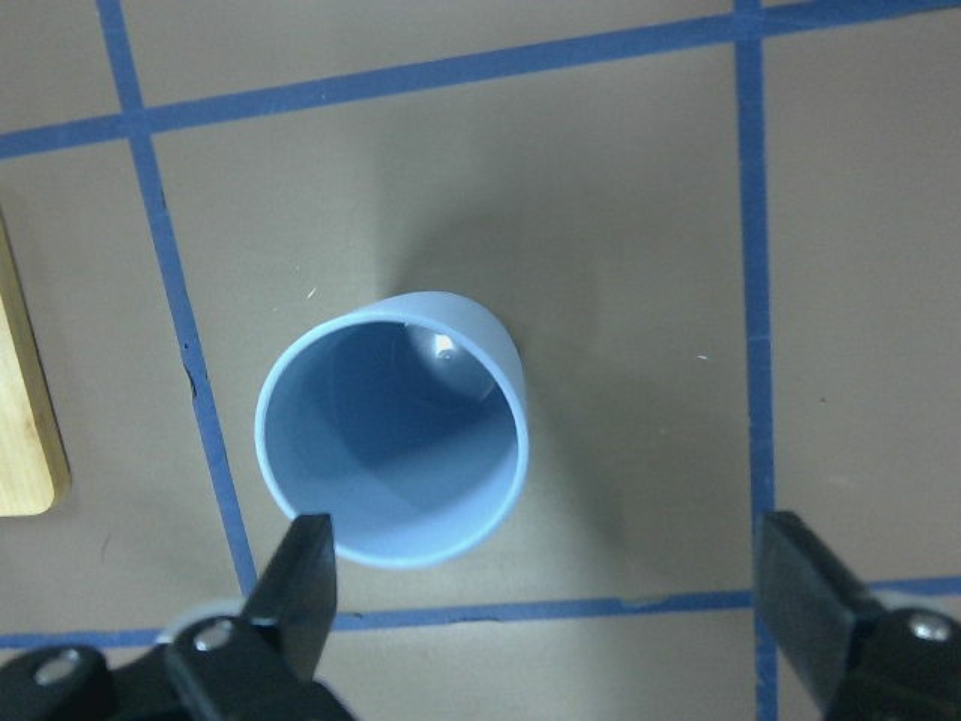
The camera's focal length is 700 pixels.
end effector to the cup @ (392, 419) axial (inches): 4.9
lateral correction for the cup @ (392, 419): left
